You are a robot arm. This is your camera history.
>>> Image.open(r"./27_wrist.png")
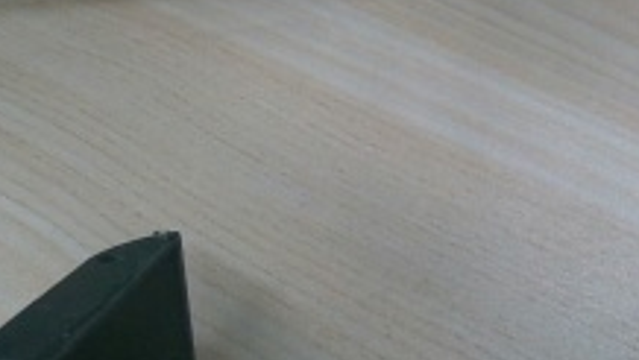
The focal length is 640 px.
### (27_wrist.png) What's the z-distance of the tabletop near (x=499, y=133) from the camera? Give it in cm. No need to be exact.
12

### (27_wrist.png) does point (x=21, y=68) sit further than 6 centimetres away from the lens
yes

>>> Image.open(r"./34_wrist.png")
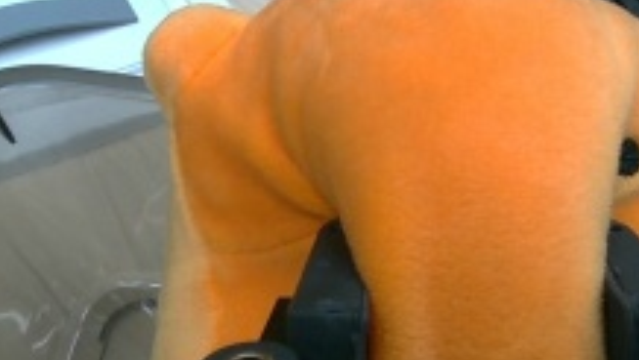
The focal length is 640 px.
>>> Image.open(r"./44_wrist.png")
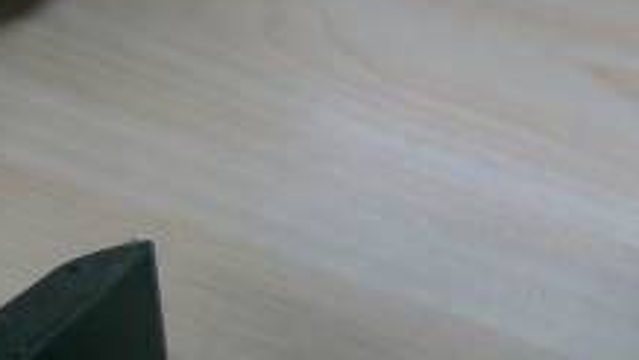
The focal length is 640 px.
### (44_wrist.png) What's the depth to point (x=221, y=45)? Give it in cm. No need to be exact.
16

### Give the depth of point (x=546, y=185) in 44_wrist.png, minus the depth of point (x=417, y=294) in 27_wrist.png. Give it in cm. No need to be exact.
3

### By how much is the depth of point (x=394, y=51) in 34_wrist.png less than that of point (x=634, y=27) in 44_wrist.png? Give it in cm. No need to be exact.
7

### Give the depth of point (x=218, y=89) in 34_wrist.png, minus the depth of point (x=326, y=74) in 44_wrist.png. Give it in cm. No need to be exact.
-4

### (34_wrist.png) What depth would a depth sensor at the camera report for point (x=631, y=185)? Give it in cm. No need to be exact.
9

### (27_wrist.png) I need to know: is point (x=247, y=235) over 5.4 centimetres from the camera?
yes

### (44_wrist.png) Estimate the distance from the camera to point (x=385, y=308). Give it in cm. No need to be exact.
12

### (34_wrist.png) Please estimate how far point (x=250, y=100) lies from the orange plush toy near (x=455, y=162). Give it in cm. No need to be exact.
4

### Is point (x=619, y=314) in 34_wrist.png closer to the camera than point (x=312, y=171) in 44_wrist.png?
yes

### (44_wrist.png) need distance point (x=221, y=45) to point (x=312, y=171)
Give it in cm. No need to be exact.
4

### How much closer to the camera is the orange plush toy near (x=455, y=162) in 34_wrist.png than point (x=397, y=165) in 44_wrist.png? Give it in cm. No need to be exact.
6

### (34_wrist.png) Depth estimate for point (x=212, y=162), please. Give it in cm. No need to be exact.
11

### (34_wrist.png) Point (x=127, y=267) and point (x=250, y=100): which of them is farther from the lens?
point (x=127, y=267)

